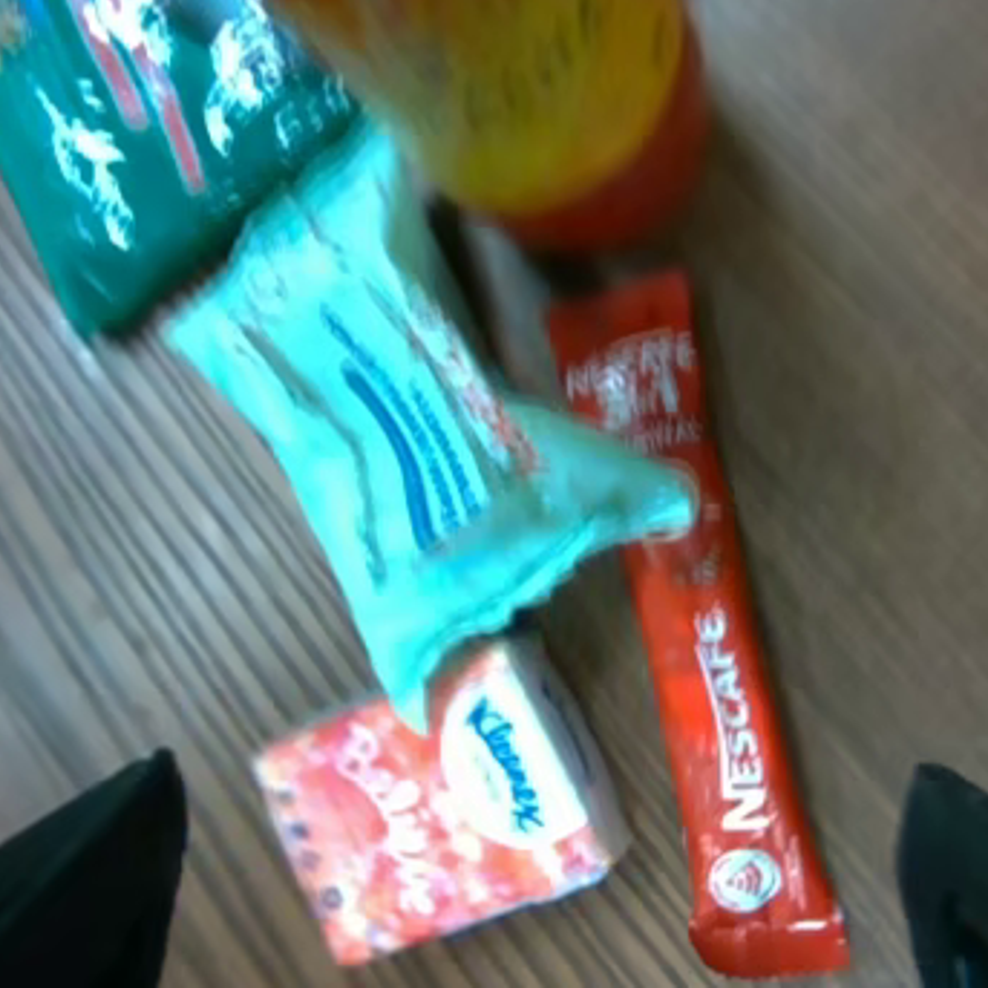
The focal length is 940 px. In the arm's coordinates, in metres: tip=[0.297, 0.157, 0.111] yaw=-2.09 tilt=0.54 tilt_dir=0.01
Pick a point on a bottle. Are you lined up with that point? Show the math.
Bottle: pixel (522, 56)
Spot straight below the gripper: (692, 648)
Offset right in the image ~ -0.015 m
Offset up in the image ~ 0.097 m
Image right, in the arm's axes = (cos(yaw), sin(yaw)) = (cos(-2.09), sin(-2.09)) = (-0.496, -0.868)
Image up, in the arm's axes = (-sin(yaw), cos(yaw)) = (0.868, -0.496)
Move = offset right * image right + offset up * image up = -0.015 * (-0.496, -0.868) + 0.097 * (0.868, -0.496) = (0.092, -0.035) m
New position = tip + move = (0.297, 0.157) + (0.092, -0.035) = (0.389, 0.122) m
Distance to move = sqrt(0.092**2 + (-0.035)**2) = 0.098 m
Lined up (within 0.02 m)? 0.098 >= 0.02, so no
